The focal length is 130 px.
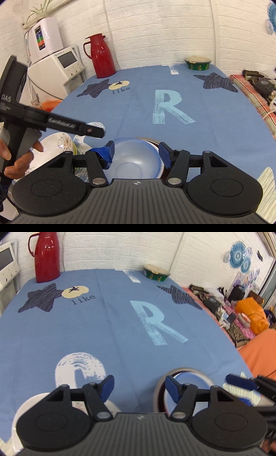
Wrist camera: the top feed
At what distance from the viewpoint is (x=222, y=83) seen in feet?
1.515

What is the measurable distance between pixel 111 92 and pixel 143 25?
48.6 cm

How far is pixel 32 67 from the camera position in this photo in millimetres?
693

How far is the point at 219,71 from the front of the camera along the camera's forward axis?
577 millimetres

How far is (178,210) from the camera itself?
3.5 centimetres

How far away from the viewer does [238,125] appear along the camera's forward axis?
266mm

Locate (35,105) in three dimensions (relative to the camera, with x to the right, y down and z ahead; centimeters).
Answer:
(-72.6, -4.7, 70.2)

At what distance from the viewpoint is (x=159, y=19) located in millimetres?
622

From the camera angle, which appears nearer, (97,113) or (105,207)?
(105,207)

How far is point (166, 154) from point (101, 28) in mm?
897

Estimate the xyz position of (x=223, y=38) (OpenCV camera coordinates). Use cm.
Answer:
(54.8, -47.4, 58.5)

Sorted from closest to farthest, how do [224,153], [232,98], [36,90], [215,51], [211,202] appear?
1. [211,202]
2. [224,153]
3. [232,98]
4. [215,51]
5. [36,90]

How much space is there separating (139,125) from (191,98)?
21.1 cm

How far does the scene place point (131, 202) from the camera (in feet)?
0.135

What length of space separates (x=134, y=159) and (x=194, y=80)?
45.8 cm

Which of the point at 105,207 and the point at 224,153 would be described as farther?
the point at 224,153

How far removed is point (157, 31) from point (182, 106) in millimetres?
563

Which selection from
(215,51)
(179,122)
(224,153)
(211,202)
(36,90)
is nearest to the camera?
(211,202)

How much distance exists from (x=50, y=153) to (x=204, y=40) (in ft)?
3.093

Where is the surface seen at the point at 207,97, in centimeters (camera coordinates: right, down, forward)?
(24.0, -5.2, 39.9)

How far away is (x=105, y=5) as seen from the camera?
0.605 meters

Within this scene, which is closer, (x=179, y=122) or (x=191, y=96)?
(x=179, y=122)

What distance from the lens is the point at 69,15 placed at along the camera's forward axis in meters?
0.658
